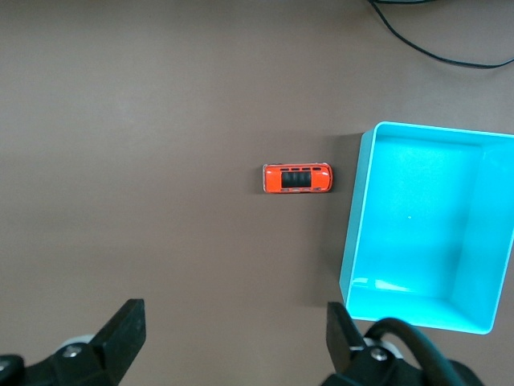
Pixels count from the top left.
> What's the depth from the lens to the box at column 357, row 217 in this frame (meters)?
About 0.512 meters.
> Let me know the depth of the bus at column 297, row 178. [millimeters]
About 527 millimeters.
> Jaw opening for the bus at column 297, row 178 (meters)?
About 0.050 meters.
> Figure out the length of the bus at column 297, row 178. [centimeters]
About 11.8 centimeters.
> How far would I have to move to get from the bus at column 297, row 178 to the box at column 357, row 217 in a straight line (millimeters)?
About 119 millimeters.
